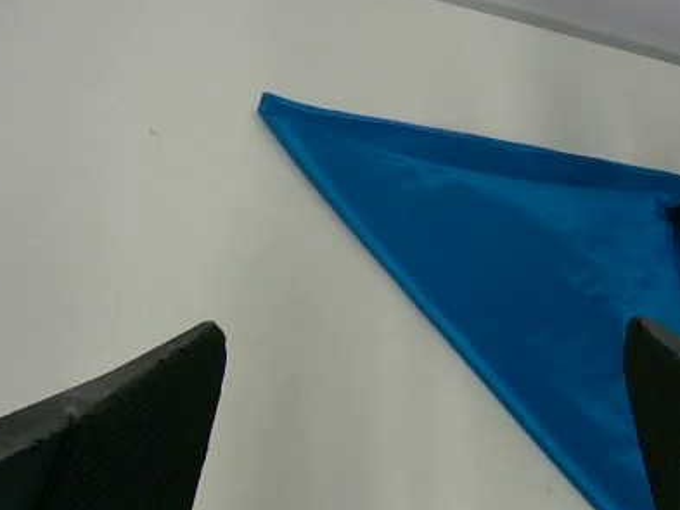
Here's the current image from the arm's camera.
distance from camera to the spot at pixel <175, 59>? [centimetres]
61.7 centimetres.
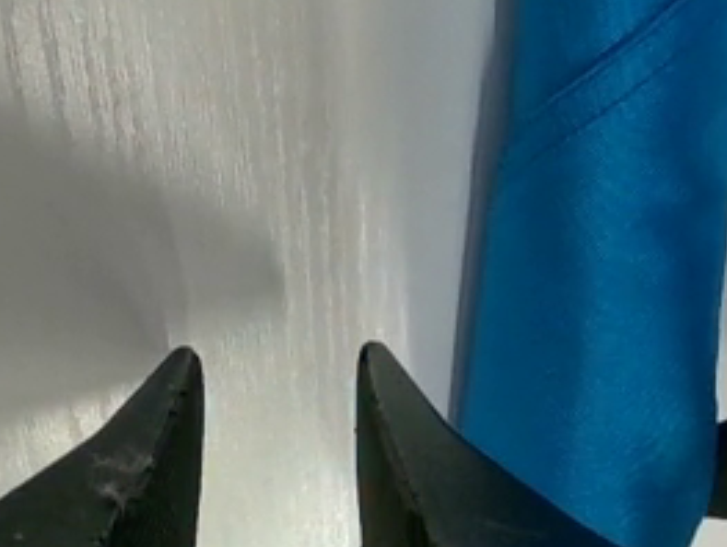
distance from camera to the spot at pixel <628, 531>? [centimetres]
18.2 centimetres.
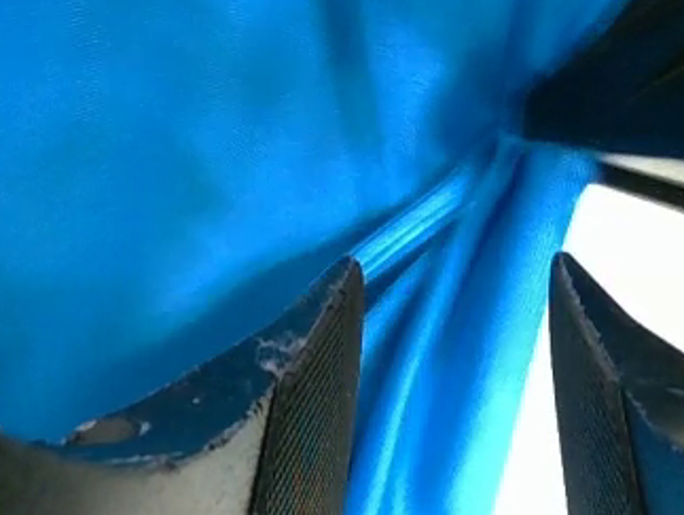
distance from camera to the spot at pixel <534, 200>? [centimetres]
20.2 centimetres.
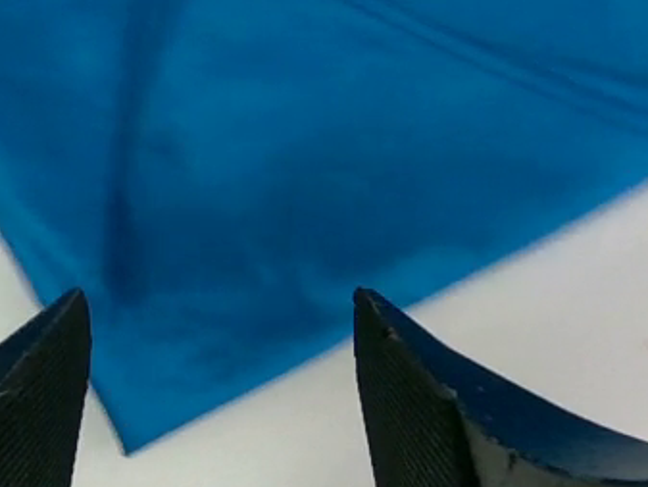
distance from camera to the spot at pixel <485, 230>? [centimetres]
28.3 centimetres.
